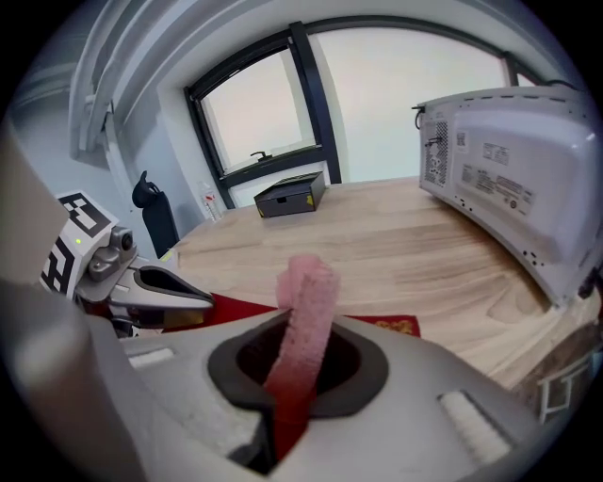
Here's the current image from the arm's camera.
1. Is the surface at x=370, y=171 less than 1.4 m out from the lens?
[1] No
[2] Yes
[2]
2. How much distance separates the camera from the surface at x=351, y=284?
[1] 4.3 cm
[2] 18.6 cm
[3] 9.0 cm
[2]
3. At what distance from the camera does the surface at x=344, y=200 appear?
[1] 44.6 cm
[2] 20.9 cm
[1]
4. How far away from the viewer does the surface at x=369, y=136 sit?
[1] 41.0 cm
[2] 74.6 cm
[2]
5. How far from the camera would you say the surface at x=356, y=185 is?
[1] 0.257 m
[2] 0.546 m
[2]
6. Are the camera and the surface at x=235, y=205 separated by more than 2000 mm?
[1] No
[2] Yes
[1]
